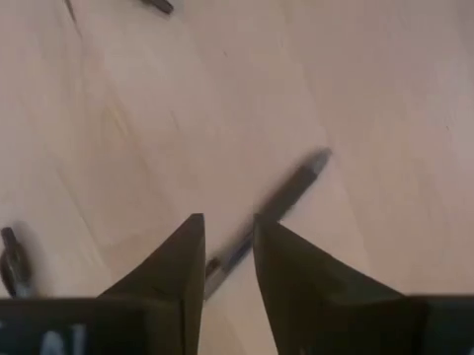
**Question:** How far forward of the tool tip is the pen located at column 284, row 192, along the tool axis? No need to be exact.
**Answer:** Roughly 7 cm ahead of the tips.

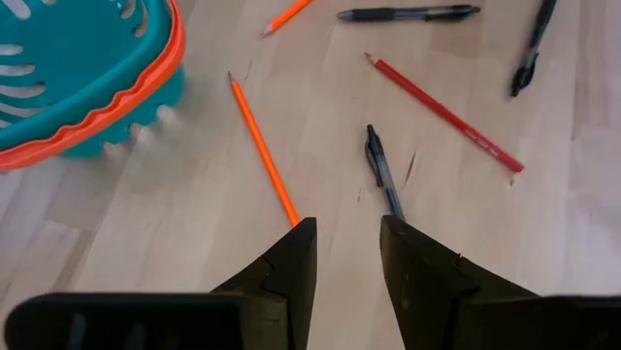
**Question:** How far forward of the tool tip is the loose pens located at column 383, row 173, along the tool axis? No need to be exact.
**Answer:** Roughly 16 cm ahead of the tips.

